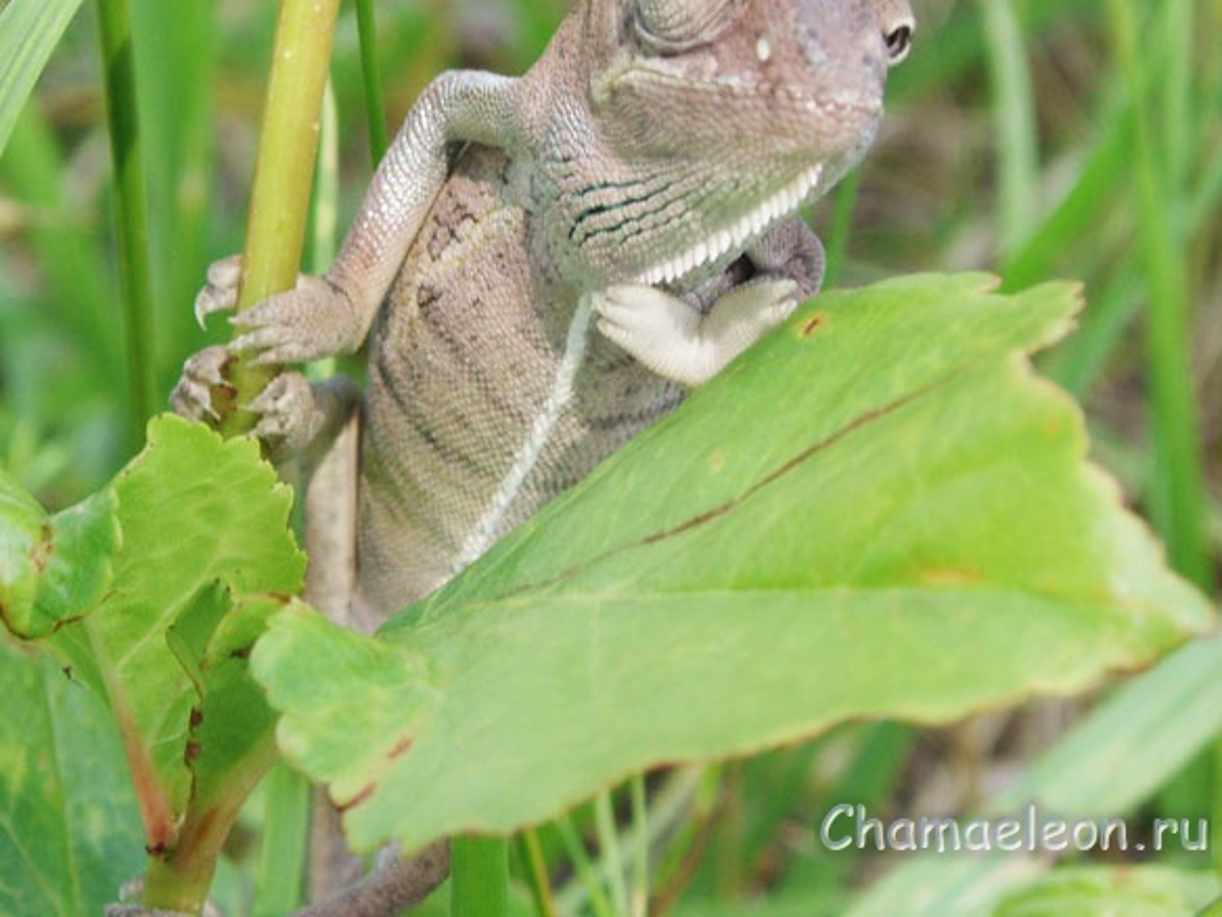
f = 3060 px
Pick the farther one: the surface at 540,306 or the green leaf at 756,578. The surface at 540,306.
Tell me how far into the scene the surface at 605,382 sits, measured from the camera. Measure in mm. Approximately 281mm.
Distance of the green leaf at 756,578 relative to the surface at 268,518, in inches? Approximately 1.6in.
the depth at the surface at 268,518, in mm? Approximately 235mm.
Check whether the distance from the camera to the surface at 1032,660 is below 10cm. No.
